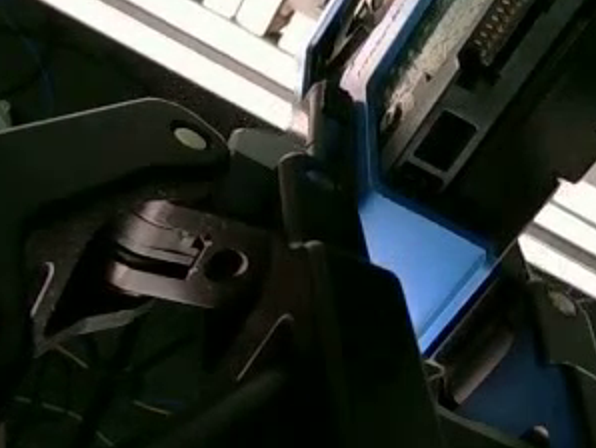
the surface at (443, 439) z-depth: 8.0 centimeters
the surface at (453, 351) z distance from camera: 13.2 centimeters
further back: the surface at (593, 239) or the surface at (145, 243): The surface at (593, 239)
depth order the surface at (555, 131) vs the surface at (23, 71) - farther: The surface at (23, 71)
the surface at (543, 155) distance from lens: 12.7 centimeters
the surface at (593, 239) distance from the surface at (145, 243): 35.2 centimeters
